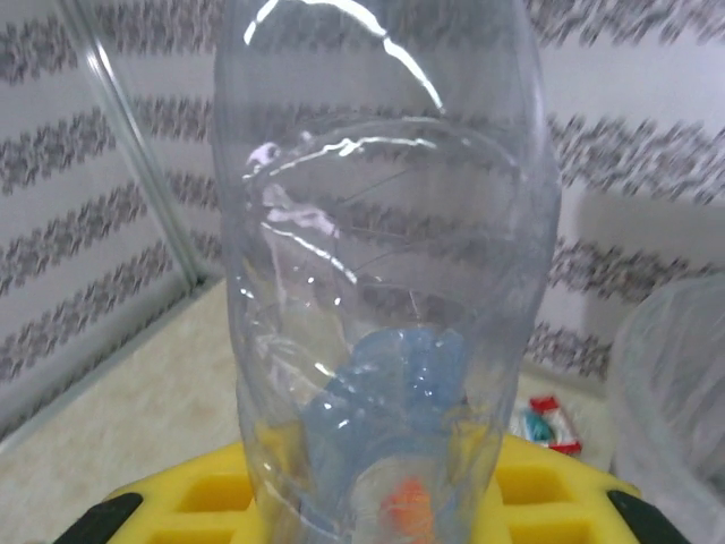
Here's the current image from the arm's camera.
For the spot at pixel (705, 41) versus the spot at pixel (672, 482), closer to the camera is the spot at pixel (672, 482).
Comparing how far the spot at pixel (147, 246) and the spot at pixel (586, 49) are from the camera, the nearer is the spot at pixel (586, 49).
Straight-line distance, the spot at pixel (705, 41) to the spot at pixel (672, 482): thirty-three centimetres.
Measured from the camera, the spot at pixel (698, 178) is forty centimetres away.
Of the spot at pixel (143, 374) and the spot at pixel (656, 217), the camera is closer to the spot at pixel (656, 217).
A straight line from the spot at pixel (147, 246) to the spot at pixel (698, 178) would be eighty-eight centimetres long.
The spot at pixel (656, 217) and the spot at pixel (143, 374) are seventy-six centimetres apart.
